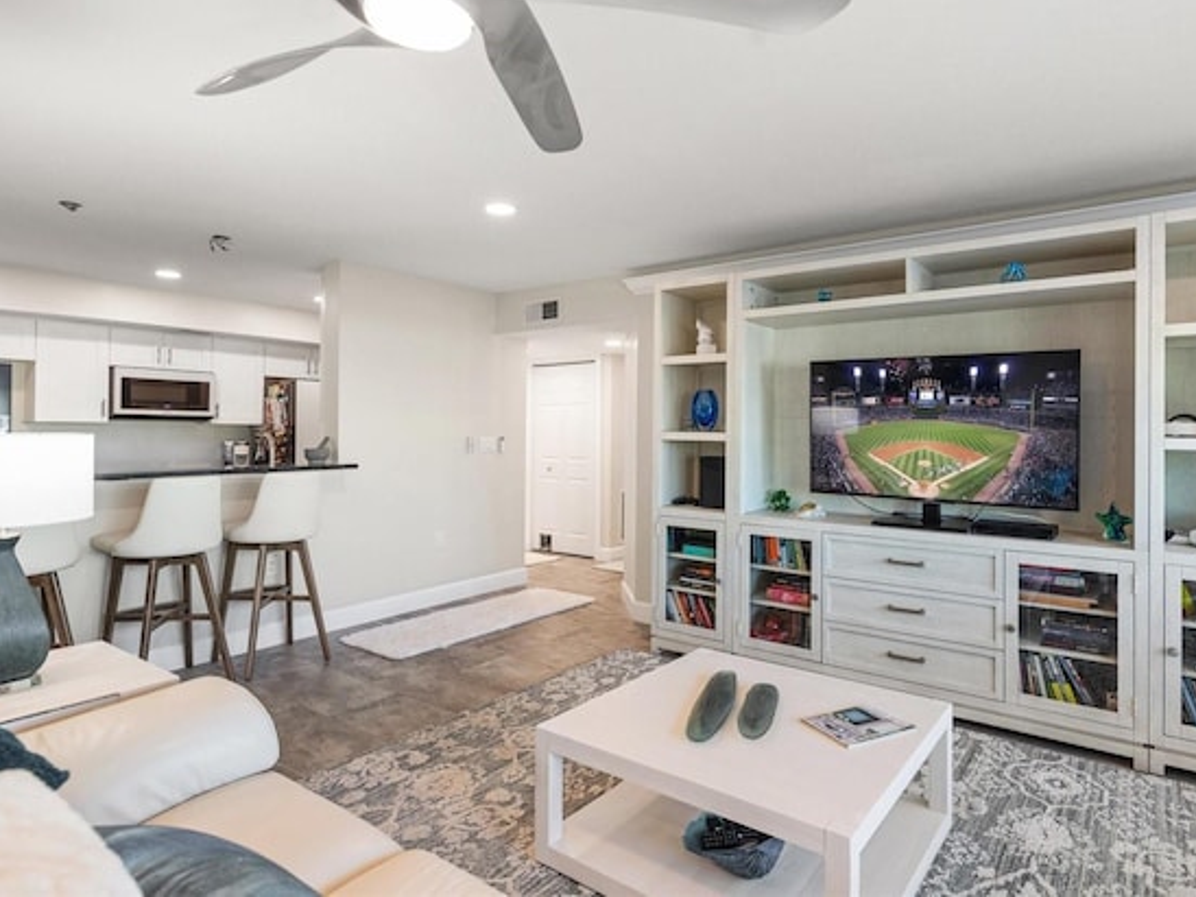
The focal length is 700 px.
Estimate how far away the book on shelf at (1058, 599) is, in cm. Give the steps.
Opposite edges: (1018, 596), (1098, 604)
Real size across the line of sight: about 31.5 cm
Size in pixels = sqrt((1098 - 1018)^2 + (604 - 596)^2) = 80 px
Distance from the camera = focal length * real size / size in pixels = 700 * 31.5 / 80 = 275.6 cm
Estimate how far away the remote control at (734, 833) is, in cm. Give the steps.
Opposite edges: (703, 825), (769, 836)
Real size across the line of sight: about 17.7 cm
Size in pixels = sqrt((769 - 703)^2 + (836 - 825)^2) = 67 px
Distance from the camera = focal length * real size / size in pixels = 700 * 17.7 / 67 = 184.9 cm
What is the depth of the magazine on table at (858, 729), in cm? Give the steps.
Opposite edges: (801, 720), (913, 727)
Real size across the line of sight: about 30.8 cm
Size in pixels = sqrt((913 - 801)^2 + (727 - 720)^2) = 112 px
Distance from the camera = focal length * real size / size in pixels = 700 * 30.8 / 112 = 192.5 cm
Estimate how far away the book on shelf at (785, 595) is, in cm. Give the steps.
Opposite edges: (765, 590), (811, 596)
Real size across the line of sight: about 22.7 cm
Size in pixels = sqrt((811 - 765)^2 + (596 - 590)^2) = 46 px
Distance from the camera = focal length * real size / size in pixels = 700 * 22.7 / 46 = 345.4 cm
